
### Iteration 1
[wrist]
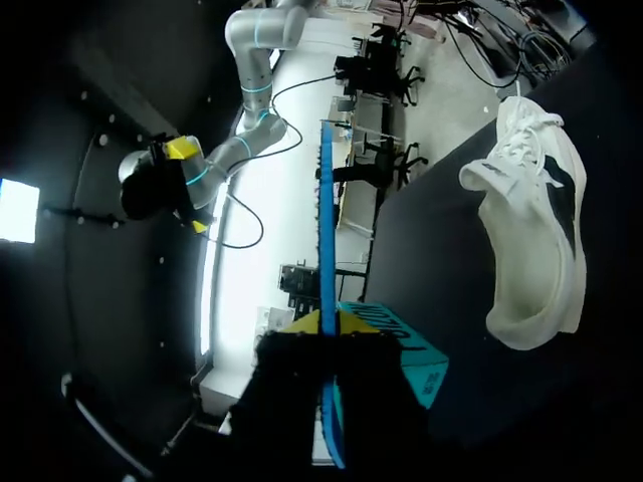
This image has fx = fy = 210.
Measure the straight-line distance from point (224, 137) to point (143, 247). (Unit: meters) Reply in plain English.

I get 2.16m.

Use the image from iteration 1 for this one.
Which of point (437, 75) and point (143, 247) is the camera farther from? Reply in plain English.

The more distant is point (143, 247).


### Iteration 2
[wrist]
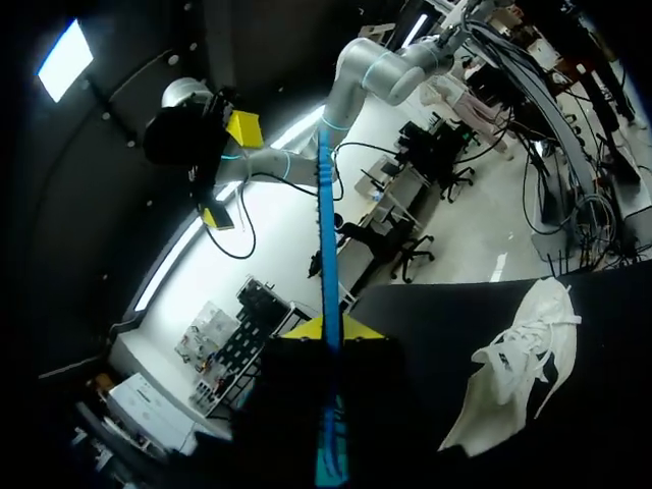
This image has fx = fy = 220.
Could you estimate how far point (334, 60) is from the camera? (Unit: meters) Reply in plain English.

Looks like 3.42m.

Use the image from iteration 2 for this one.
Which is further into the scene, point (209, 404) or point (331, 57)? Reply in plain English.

Point (331, 57) lies farther out.

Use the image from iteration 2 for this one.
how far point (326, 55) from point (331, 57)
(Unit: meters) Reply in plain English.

0.22m or so.

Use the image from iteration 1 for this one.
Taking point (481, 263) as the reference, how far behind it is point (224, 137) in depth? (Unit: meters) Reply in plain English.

Looks like 2.68m.

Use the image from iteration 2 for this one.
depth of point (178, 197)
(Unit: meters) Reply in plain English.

It's 2.65m away.

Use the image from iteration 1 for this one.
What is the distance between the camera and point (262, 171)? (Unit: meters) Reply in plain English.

3.13m.

